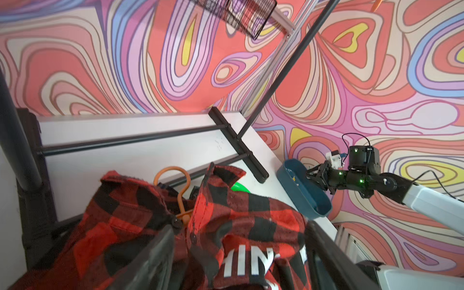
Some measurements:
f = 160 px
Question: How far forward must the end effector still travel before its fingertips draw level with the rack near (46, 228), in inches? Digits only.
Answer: 4.3

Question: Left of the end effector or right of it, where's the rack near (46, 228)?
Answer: left

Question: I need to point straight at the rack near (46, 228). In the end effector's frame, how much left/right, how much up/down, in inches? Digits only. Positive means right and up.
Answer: -11.5, -5.4

